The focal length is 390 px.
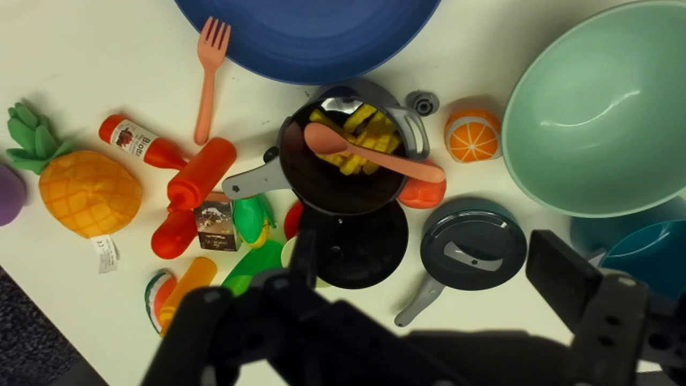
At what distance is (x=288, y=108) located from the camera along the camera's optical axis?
41.0cm

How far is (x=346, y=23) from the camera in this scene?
35.6 cm

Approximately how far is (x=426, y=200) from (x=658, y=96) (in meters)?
0.21

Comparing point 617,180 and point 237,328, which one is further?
point 617,180

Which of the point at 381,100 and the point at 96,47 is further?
the point at 96,47

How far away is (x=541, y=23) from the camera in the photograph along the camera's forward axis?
34.3 centimetres

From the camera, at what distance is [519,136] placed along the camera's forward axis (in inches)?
13.35

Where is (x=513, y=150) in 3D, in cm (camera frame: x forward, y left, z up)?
(32.7, -14.0, 3.6)

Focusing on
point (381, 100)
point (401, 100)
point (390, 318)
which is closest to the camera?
point (381, 100)

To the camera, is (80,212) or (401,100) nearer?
(401,100)

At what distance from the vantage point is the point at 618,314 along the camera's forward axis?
9.4 cm

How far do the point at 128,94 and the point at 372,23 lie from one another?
272 millimetres

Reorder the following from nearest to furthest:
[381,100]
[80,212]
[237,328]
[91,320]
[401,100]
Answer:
[237,328] → [381,100] → [401,100] → [80,212] → [91,320]

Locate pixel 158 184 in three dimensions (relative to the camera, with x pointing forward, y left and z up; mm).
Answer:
(478, 225, 12)

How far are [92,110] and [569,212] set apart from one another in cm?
49.5

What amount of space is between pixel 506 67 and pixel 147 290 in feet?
1.68

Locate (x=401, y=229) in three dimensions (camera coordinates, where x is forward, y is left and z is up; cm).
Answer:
(42.7, -6.2, -3.9)

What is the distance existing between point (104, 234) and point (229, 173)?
0.15 m

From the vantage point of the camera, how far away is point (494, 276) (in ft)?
1.44

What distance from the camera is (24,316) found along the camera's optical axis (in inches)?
32.17

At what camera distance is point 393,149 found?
0.39 metres

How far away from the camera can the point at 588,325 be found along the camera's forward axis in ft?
0.29

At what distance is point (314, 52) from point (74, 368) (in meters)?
1.03
